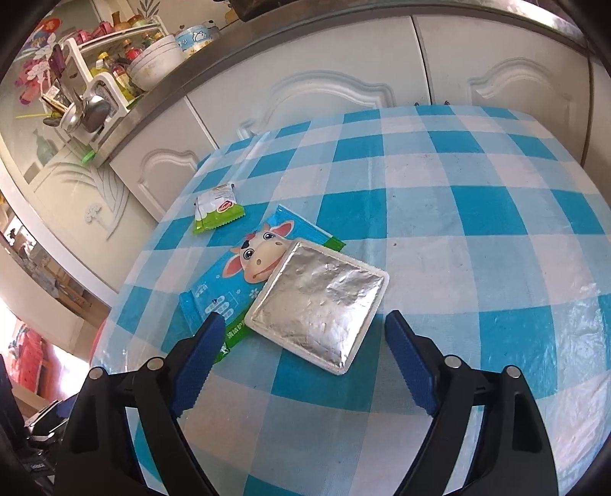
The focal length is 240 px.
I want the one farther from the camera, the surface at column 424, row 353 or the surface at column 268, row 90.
The surface at column 268, row 90.
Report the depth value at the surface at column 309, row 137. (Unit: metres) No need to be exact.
~0.31m.
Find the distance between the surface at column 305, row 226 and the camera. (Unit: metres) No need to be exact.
~0.18m.
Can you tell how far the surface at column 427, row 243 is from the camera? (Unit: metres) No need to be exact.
~0.14m.
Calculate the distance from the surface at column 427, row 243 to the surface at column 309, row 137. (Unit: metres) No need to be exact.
~0.24m.
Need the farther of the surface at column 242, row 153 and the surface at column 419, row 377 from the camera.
The surface at column 242, row 153.
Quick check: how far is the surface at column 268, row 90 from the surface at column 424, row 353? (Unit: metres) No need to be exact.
~0.41m.
